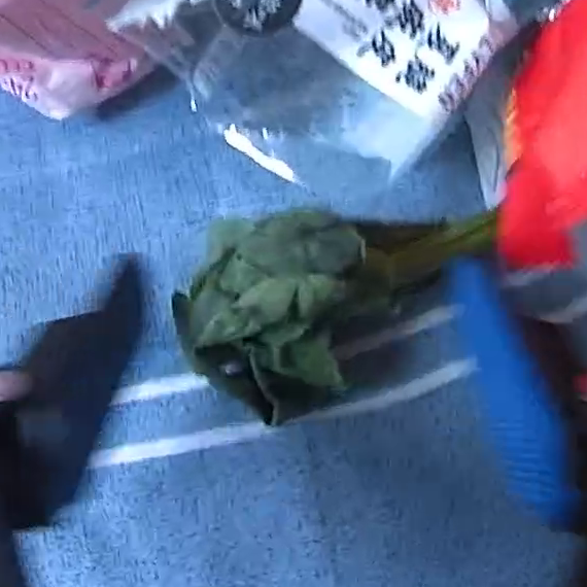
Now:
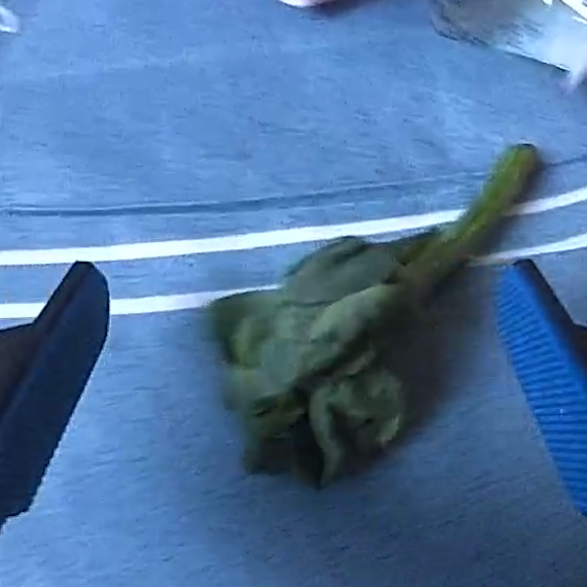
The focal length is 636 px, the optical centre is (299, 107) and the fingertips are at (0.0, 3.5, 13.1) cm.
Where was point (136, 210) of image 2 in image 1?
out of view
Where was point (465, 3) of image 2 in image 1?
[247, 91]
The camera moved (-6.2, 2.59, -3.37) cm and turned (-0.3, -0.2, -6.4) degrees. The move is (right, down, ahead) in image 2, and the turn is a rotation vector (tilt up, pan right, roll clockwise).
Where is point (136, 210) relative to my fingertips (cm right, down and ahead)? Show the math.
Same point in image 1: out of view, so can't triangulate
Depth ≈ 15.1 cm
Right of the camera = (x - centre x) * depth / focal length = (136 - 299) * 15.1 / 636 = -3.9 cm
Down from the camera = (y - centre y) * depth / focal length = (210 - 107) * 15.1 / 636 = 2.4 cm
From the fingertips = (right, down, depth) - fingertips = (-3.9, 2.4, 15.1) - (0.0, 3.5, 13.1) = (-3.9, -1.1, 2.0) cm
If I closed now, would that point be between the fingertips? no
